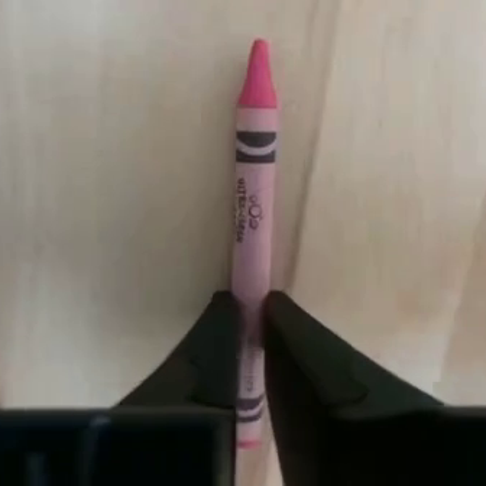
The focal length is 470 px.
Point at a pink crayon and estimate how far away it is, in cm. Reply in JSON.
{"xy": [256, 122], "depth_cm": 9.4}
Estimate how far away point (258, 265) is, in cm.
10.1
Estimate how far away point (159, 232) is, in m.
0.103
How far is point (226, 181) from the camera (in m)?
0.103
